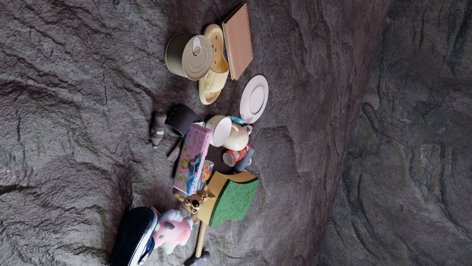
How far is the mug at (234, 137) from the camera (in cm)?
127.5
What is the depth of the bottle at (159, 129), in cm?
99.0
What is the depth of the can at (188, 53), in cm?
97.5
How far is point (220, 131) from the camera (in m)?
1.164
